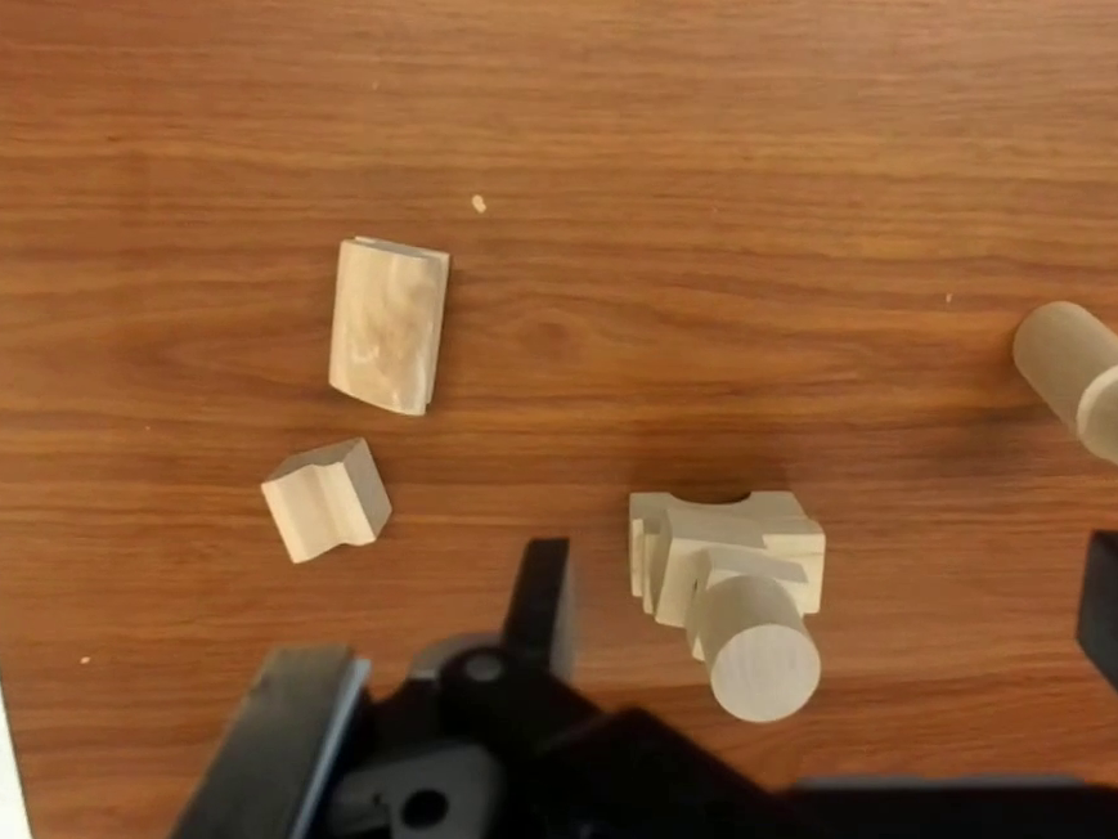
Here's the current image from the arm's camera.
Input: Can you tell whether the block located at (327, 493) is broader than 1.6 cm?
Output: yes
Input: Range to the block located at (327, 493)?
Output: 0.323 m
